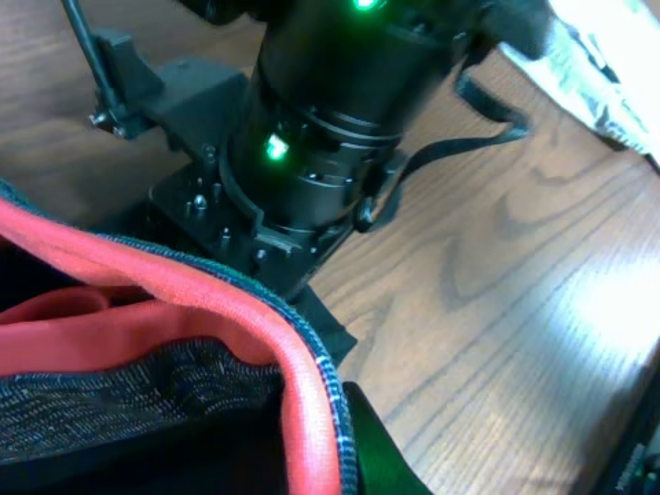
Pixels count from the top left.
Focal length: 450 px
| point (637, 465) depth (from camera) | 33 centimetres |
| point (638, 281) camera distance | 44 centimetres |
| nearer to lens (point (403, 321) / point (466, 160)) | Point (403, 321) |
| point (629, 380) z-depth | 39 centimetres |
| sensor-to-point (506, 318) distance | 36 centimetres |
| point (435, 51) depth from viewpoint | 12 centimetres |
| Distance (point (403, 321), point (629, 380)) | 23 centimetres |
